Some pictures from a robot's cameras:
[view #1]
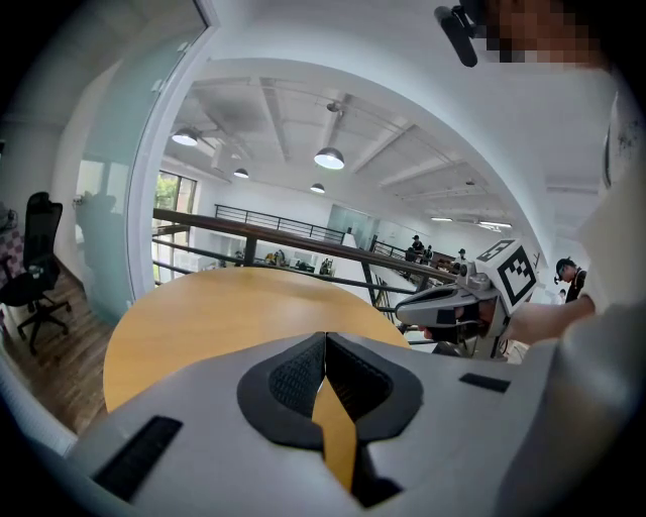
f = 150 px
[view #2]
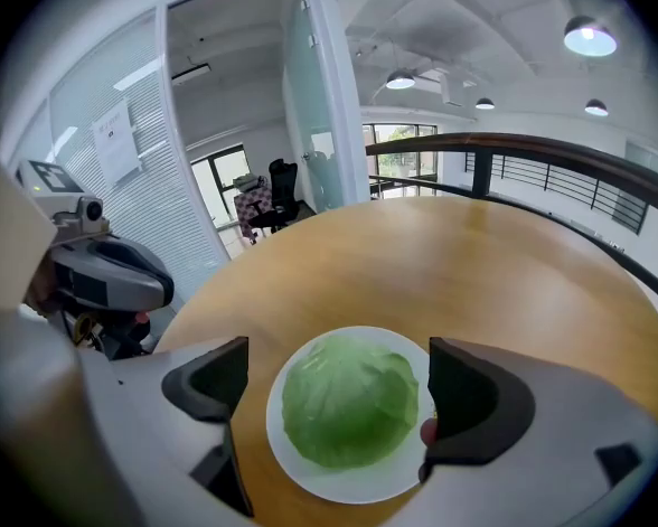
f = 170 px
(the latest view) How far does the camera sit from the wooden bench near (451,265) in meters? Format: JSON {"answer_m": 0.23}
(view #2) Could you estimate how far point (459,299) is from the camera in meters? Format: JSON {"answer_m": 0.18}
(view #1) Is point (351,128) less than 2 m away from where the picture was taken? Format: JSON {"answer": false}
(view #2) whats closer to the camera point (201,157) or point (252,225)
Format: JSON {"answer": "point (252,225)"}
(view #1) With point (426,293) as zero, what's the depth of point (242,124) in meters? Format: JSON {"answer_m": 2.91}
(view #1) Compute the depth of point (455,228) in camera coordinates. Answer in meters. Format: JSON {"answer_m": 5.58}
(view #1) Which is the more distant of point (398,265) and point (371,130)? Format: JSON {"answer": "point (371,130)"}
